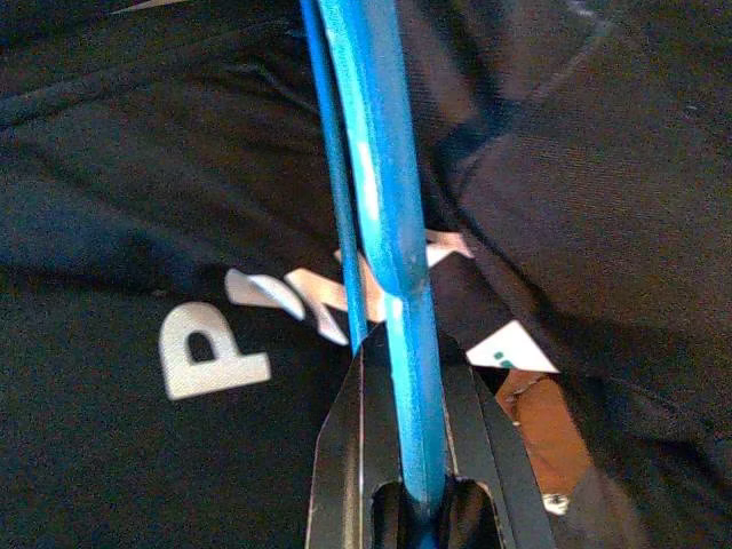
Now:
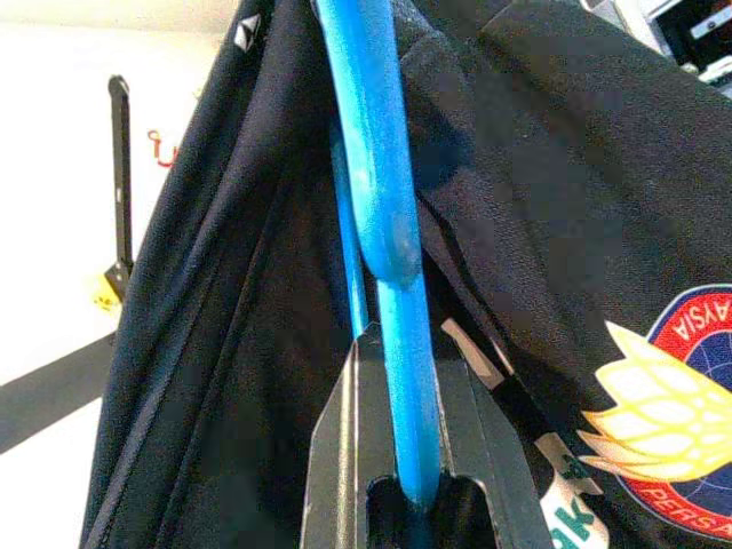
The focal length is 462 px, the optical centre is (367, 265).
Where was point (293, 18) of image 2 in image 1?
out of view
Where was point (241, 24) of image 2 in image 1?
out of view
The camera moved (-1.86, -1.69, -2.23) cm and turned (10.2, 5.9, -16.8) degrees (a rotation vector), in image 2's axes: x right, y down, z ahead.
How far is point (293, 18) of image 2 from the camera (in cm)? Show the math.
Match in image 1: out of view, so can't triangulate
Estimated depth ≈ 9.0 cm
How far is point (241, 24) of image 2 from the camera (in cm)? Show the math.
Match in image 1: out of view, so can't triangulate
Estimated depth ≈ 9.0 cm
